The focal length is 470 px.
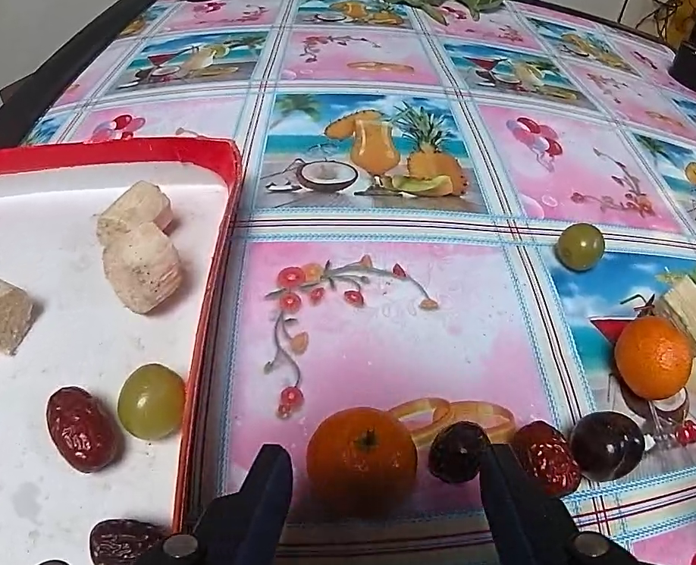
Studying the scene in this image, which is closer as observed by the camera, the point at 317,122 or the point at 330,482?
the point at 330,482

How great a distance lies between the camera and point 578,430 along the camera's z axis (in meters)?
0.15

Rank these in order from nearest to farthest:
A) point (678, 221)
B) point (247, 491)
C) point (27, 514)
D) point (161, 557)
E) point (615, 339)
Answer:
point (161, 557)
point (247, 491)
point (27, 514)
point (615, 339)
point (678, 221)

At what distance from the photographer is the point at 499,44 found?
0.44 meters

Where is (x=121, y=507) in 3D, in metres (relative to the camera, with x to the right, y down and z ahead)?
(-0.077, 0.072, 0.130)

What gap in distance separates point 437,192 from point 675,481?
0.619ft

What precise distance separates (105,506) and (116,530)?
21 mm

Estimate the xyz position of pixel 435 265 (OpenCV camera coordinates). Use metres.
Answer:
(0.040, -0.008, 0.213)

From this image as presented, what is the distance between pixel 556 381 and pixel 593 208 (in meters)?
0.14

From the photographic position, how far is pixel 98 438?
130 millimetres

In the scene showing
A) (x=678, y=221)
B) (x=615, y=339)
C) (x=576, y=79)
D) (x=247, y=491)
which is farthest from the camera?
(x=576, y=79)

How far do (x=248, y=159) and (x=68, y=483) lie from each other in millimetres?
194

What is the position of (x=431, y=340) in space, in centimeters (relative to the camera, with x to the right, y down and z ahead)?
(3.4, 2.3, 18.6)

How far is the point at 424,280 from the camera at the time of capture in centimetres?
20.7

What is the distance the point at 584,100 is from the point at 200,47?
35.2cm

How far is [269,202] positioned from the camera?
23.7cm

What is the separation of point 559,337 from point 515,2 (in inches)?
22.89

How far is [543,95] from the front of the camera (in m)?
0.35

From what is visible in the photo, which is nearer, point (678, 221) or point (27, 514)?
point (27, 514)

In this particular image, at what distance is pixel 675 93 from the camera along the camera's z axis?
1.478 ft

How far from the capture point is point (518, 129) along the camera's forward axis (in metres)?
0.31

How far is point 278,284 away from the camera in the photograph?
7.92 inches

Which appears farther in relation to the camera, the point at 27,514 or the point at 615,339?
the point at 615,339
